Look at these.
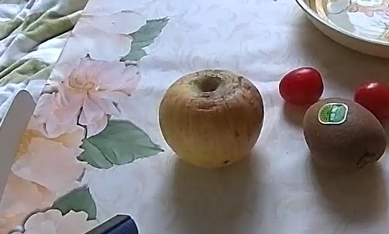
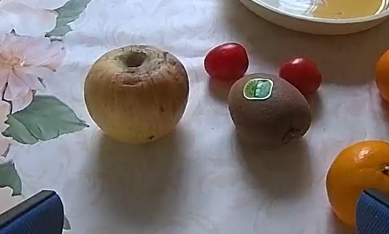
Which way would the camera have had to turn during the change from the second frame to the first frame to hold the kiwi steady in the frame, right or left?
right
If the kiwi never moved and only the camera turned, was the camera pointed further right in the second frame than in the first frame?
yes
